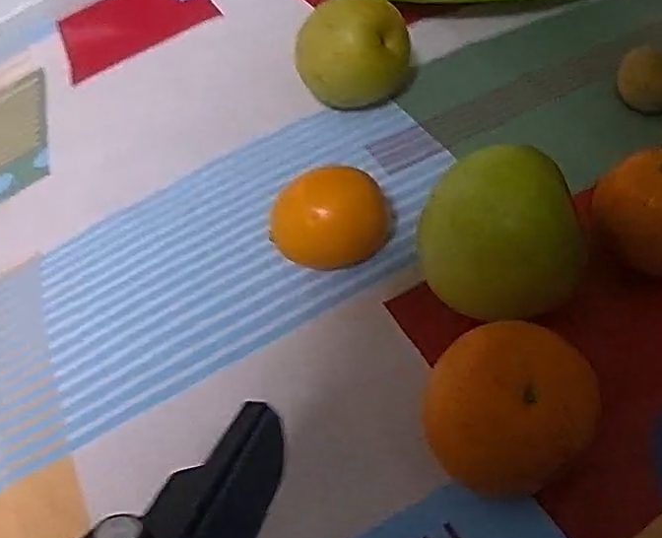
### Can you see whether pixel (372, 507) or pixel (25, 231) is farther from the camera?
Pixel (25, 231).

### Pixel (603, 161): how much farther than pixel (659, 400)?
6cm.

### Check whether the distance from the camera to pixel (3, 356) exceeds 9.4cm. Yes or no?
Yes.

